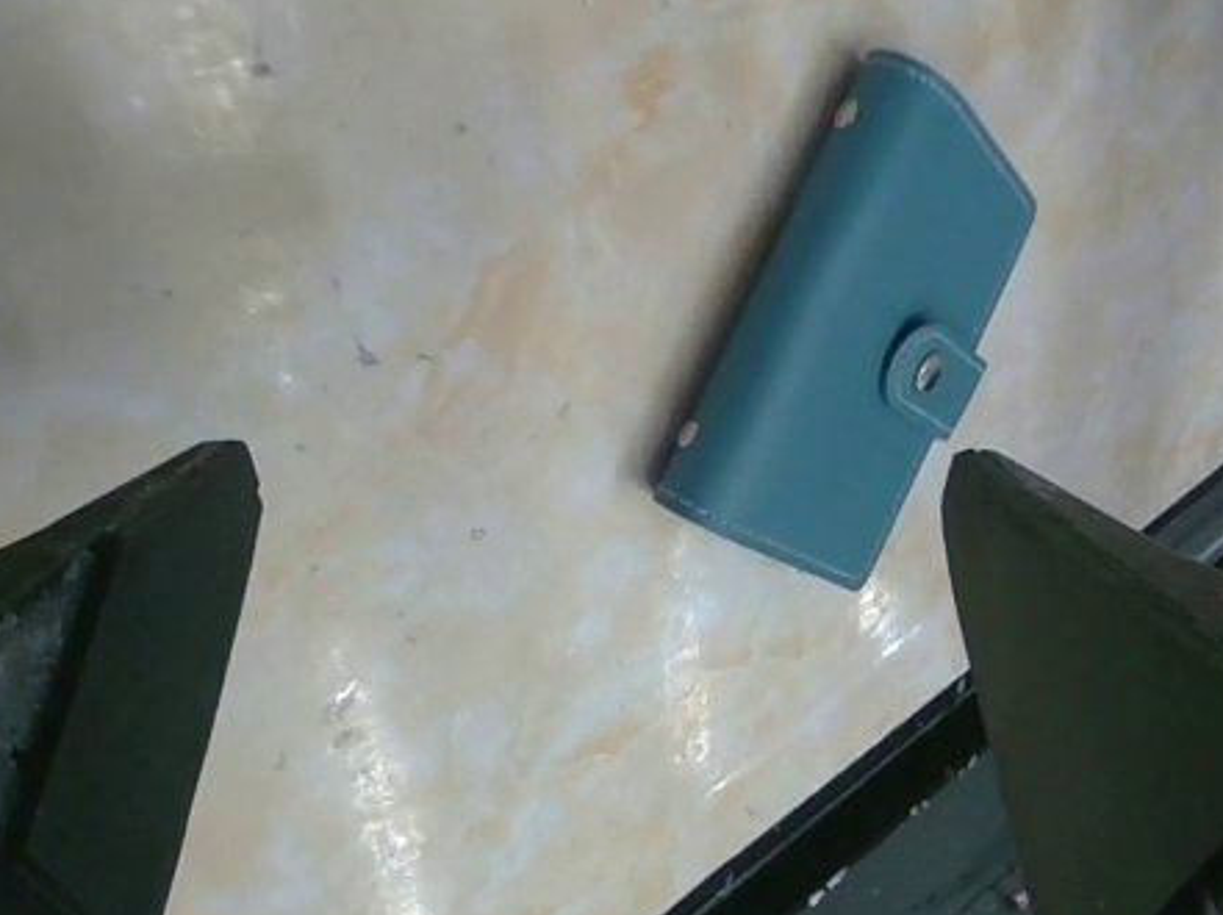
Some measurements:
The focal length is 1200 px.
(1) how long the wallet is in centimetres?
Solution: 10.4 centimetres.
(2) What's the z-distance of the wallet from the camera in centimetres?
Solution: 25.5 centimetres.
